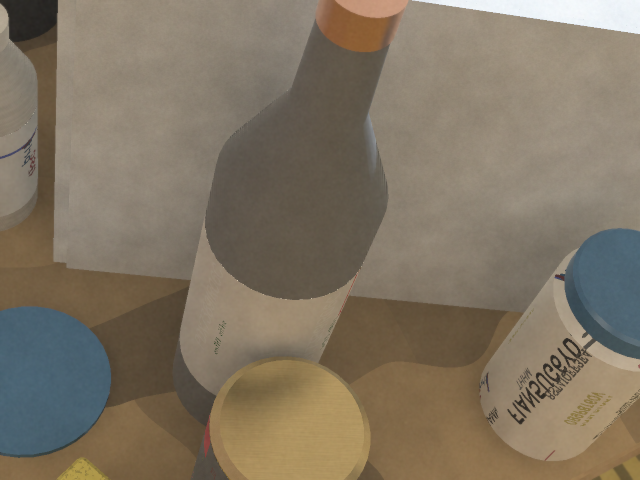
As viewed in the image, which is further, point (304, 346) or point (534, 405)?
point (534, 405)

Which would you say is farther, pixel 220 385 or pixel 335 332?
pixel 335 332

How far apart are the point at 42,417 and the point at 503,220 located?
0.886 ft

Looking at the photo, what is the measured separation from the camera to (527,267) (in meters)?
0.65

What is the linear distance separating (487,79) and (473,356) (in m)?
0.21

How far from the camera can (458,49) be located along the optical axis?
491mm

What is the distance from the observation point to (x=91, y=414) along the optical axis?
0.59 m

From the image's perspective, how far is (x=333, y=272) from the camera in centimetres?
47.0

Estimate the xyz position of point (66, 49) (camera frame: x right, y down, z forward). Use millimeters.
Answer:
(-114, -86, 493)

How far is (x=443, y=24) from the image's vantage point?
47.8 centimetres

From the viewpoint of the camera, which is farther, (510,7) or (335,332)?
(335,332)

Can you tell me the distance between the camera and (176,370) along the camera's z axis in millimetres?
600

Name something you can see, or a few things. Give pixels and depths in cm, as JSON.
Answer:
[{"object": "bottle", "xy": [290, 210], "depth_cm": 44.1}]

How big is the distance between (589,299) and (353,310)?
0.17 metres

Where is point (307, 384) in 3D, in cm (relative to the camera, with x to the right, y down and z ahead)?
(-0.6, 6.7, 50.6)

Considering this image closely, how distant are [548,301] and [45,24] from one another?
0.38m

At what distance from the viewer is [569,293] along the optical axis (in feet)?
1.77

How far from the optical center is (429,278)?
0.65 m
